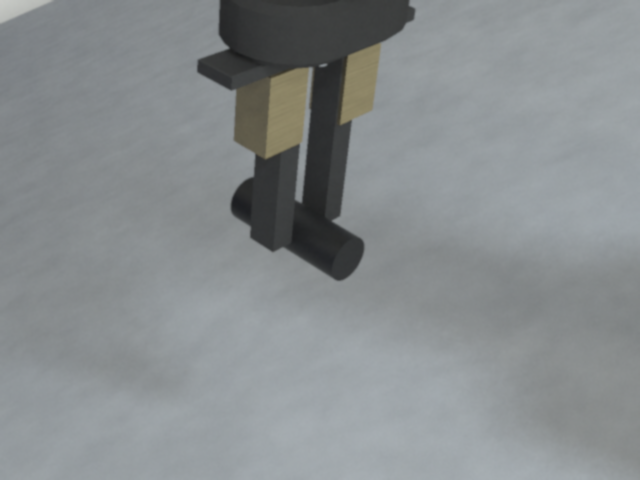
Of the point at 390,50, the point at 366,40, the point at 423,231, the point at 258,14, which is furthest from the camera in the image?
the point at 390,50

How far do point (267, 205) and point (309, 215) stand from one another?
0.98 inches

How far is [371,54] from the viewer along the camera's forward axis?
1.440ft

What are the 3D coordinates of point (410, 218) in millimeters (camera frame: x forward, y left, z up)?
(882, -76, 18)

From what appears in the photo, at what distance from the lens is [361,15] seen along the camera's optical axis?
0.39m

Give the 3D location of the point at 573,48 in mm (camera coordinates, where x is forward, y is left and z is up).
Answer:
(1103, -265, 200)

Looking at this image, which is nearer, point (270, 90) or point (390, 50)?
point (270, 90)

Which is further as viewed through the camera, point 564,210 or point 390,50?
point 390,50

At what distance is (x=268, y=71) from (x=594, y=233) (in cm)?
40.1

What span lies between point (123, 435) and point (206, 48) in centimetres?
132.1

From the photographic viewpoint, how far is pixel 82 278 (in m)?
1.09

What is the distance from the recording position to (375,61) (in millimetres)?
443

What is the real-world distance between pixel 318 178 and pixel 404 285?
32.4 centimetres

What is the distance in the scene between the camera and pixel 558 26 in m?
1.19

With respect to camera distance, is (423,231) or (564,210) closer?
(564,210)

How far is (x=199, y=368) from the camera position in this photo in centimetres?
79.3

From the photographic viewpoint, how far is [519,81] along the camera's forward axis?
3.541ft

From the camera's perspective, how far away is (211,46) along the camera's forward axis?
1967 millimetres

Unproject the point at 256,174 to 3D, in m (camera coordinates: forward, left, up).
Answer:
(0.442, 0.027, 0.027)

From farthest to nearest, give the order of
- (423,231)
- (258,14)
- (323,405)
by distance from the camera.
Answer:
(423,231) → (323,405) → (258,14)

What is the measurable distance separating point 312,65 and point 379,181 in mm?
602

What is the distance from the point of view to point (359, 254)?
0.46 m

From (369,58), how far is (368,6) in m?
0.05
